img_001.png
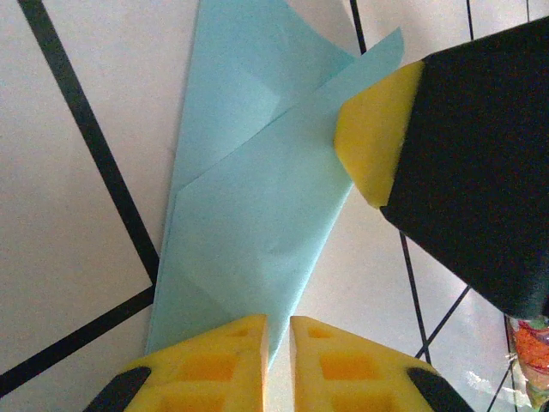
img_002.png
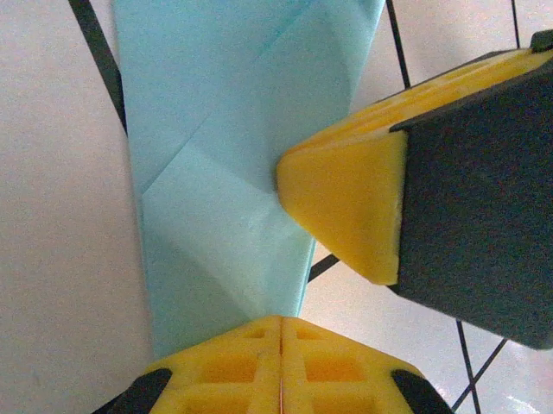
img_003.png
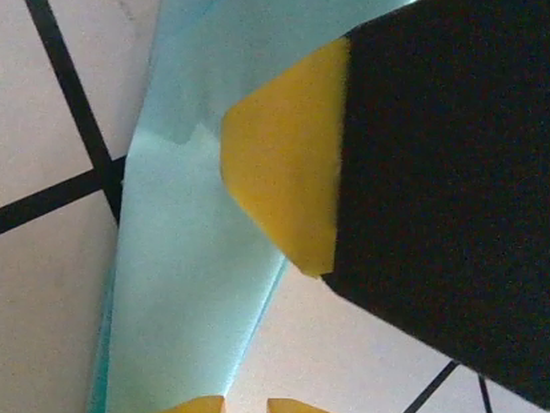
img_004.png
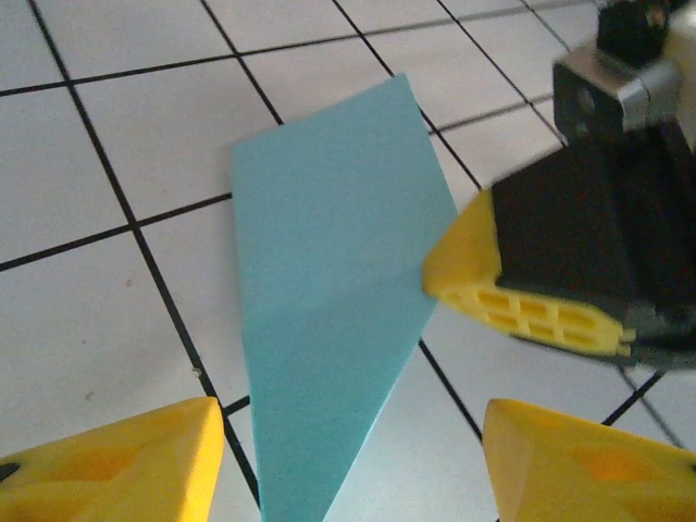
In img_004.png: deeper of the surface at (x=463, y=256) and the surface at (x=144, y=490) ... the surface at (x=463, y=256)
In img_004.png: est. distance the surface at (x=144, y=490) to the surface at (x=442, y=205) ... 14.6 cm
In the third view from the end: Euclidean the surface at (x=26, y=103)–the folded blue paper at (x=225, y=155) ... 4.2 cm
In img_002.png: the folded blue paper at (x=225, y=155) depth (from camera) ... 8.8 cm
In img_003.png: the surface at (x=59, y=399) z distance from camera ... 8.9 cm
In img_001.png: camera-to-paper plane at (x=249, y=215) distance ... 9.6 cm
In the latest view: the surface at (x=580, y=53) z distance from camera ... 16.5 cm
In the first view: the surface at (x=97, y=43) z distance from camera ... 7.1 cm
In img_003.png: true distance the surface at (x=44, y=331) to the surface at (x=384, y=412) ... 10.2 cm
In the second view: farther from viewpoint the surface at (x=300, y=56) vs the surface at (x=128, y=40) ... the surface at (x=300, y=56)
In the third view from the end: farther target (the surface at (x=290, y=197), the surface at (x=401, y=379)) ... the surface at (x=290, y=197)
